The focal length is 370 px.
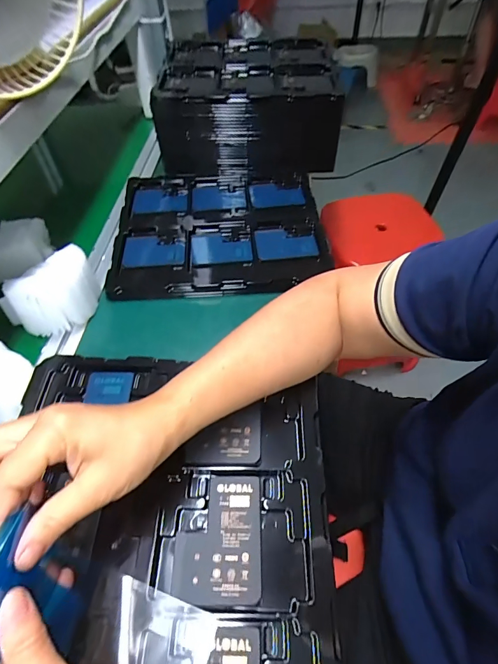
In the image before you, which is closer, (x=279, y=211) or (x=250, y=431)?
(x=250, y=431)

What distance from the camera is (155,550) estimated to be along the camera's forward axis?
0.936ft

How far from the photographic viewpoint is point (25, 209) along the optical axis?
3.299 ft

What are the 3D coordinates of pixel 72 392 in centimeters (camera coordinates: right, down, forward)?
(-17.3, 6.0, 36.2)

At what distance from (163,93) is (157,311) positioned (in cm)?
39.3

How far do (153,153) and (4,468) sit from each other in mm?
603

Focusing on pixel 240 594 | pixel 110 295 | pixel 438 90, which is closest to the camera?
pixel 240 594

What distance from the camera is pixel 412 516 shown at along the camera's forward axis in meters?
0.35

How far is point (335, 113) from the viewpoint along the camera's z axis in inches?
23.29

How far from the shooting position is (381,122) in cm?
224.9

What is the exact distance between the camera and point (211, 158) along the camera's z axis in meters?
0.67

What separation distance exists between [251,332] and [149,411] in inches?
4.44

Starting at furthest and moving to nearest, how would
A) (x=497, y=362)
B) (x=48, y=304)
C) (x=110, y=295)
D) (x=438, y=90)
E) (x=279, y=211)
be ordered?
(x=438, y=90) > (x=279, y=211) > (x=110, y=295) > (x=48, y=304) > (x=497, y=362)

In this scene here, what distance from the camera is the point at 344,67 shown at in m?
1.93

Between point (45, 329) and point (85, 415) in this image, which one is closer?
point (85, 415)

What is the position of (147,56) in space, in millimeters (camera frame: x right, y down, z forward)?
(-206, -558, 749)

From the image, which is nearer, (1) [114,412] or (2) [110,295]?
(1) [114,412]

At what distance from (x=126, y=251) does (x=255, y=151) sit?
0.29 m

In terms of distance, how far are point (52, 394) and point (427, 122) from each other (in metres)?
2.19

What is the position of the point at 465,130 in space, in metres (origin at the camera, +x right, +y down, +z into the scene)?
(0.594, -0.552, 1.015)

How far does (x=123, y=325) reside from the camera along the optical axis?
0.49 meters

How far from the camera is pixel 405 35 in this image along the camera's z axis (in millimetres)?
1900

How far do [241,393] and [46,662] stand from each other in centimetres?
19.2
